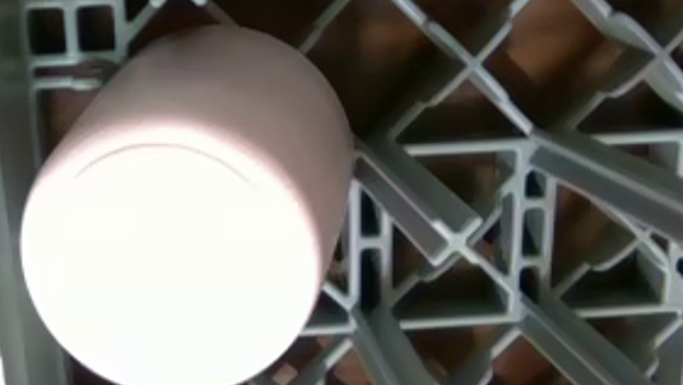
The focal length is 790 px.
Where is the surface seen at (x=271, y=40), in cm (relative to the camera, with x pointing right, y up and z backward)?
(-2.0, 4.2, -21.7)

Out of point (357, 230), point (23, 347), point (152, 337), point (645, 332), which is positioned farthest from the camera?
point (645, 332)

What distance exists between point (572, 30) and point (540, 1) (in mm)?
14

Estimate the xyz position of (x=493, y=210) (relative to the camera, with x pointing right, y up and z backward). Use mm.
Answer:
(44, -6, -247)

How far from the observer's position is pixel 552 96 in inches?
10.02

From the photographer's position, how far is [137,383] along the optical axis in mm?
148

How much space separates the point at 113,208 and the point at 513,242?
0.144m

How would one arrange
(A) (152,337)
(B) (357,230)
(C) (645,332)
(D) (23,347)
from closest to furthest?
1. (A) (152,337)
2. (D) (23,347)
3. (B) (357,230)
4. (C) (645,332)

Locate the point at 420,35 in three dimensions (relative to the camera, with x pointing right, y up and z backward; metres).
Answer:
(0.022, 0.046, -0.241)

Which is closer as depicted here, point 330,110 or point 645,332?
point 330,110

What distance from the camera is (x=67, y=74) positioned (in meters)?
0.214

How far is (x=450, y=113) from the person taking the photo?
0.243m

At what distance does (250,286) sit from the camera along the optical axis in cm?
14.2

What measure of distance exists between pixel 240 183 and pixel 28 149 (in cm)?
9.8

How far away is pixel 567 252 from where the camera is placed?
0.863ft

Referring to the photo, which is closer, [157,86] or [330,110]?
[157,86]

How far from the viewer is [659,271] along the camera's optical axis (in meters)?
0.262

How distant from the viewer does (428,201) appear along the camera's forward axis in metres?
0.178

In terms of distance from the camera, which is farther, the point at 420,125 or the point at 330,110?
the point at 420,125

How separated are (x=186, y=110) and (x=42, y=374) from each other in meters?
0.116

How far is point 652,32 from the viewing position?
24.3 centimetres

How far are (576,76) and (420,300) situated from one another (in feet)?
0.272
